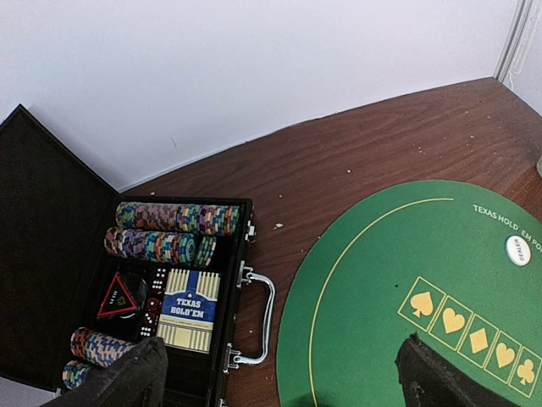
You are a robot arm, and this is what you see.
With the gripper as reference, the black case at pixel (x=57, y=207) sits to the left.
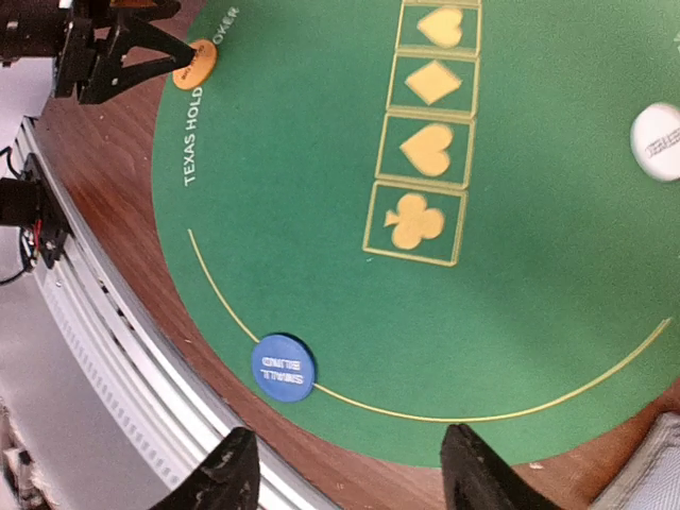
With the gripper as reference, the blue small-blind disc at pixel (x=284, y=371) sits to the left.
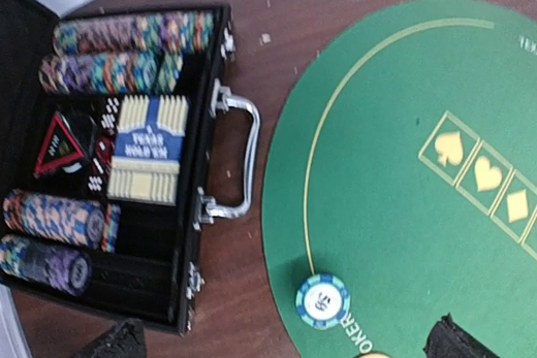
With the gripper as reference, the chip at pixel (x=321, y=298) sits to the right.
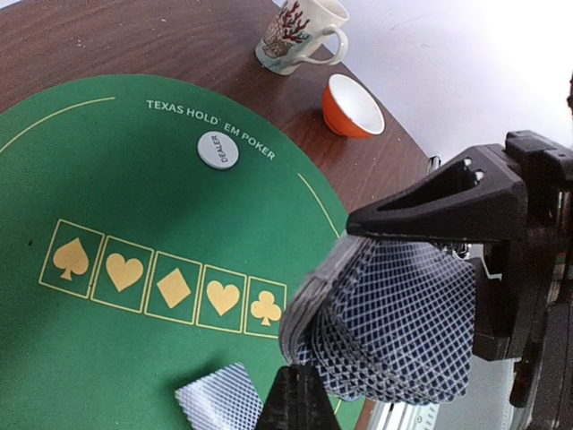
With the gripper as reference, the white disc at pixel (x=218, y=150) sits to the left.
